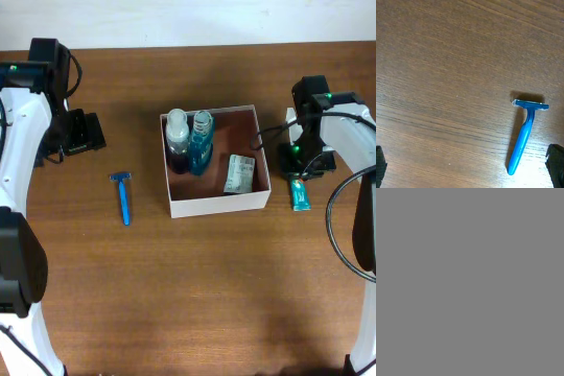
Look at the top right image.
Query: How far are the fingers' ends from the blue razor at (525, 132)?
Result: 0.137 metres
